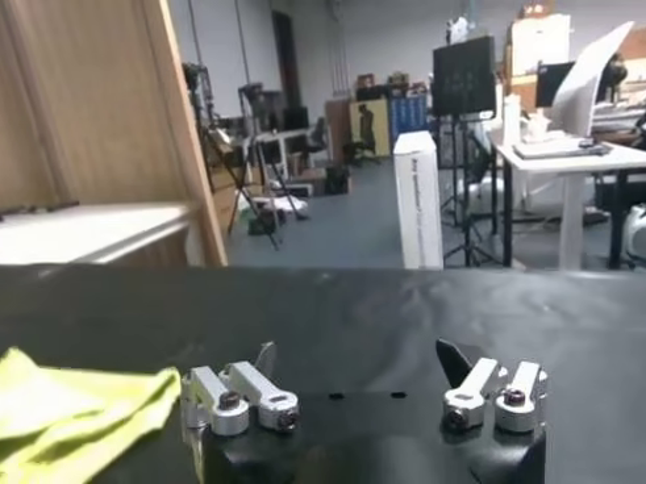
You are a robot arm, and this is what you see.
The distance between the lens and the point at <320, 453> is thirteen centimetres.
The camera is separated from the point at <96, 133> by one hundred sixty-seven centimetres.
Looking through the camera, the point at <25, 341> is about fifty-four centimetres away.
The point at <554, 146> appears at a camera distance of one hundred forty-one centimetres.
